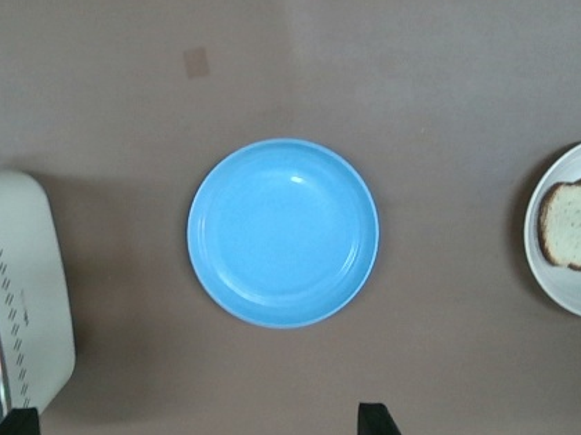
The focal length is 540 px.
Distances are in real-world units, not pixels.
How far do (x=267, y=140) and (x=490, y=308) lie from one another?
309 millimetres

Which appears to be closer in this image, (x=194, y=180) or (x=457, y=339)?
(x=194, y=180)

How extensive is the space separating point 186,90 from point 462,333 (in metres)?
0.404

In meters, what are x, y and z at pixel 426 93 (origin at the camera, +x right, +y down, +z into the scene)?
(0.143, -0.132, 0.582)

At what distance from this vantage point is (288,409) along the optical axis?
0.611 meters

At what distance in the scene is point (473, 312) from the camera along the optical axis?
614 mm

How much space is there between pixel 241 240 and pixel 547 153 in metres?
0.341

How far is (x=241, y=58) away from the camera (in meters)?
0.562

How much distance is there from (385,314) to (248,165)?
22.5 cm

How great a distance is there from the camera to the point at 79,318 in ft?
1.898

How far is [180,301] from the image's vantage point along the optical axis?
1.923ft

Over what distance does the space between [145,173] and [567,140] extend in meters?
0.453

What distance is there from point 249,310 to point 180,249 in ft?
0.329

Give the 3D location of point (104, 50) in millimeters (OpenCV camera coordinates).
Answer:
(-197, -177, 548)

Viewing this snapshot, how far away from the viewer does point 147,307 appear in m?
0.584

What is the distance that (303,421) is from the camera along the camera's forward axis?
2.014ft

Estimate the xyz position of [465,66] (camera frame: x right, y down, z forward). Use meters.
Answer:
(0.183, -0.159, 0.583)

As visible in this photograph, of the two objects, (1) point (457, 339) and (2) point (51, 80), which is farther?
(1) point (457, 339)

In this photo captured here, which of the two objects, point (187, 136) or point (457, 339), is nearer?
point (187, 136)

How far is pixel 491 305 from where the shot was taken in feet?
2.018

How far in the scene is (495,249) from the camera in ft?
1.994
